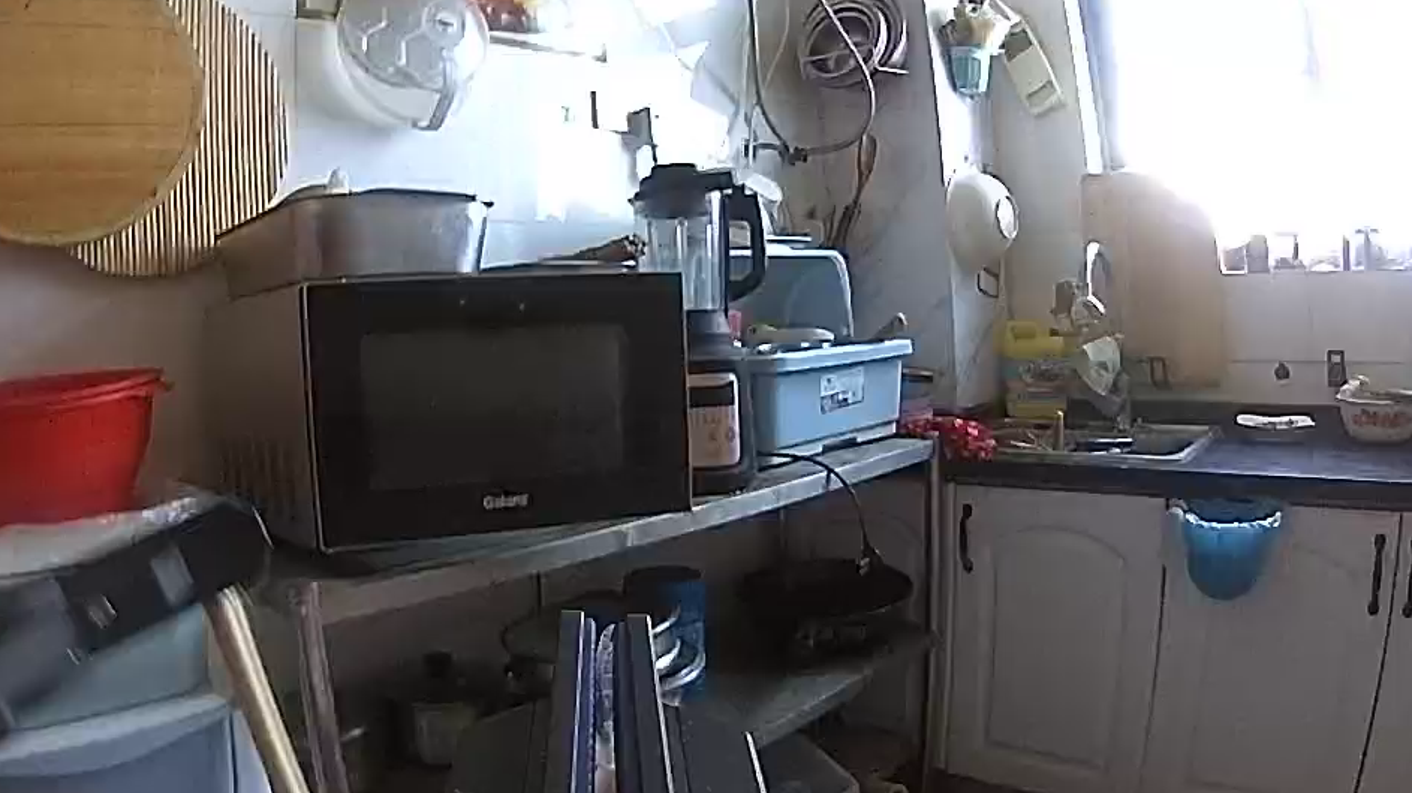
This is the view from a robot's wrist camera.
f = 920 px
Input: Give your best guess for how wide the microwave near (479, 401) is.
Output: Best guess: 25.2 cm.
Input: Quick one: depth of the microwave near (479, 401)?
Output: Somewhere near 88.7 cm.
